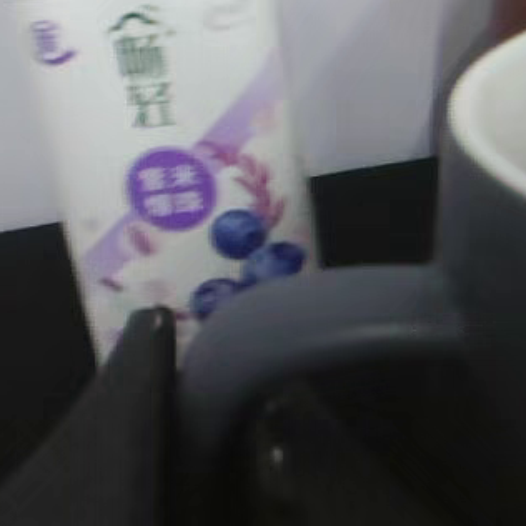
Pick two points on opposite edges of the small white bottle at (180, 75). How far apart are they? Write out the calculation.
Real size ≈ 5.0 cm
Endpoints: (42, 104), (278, 55)
Size in the image = sqrt((278 - 42)^2 + (104 - 55)^2) = 241 px
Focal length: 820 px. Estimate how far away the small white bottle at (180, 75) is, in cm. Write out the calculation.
Depth = focal length * real size / size in the image = 820 * 5.0 / 241 = 17.0 cm
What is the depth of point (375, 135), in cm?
26.2
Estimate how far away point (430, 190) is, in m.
0.241
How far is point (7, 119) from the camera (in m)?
0.263
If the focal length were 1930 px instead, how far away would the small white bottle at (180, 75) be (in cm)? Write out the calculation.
Depth = focal length * real size / size in the image = 1930 * 5.0 / 241 = 40.0 cm
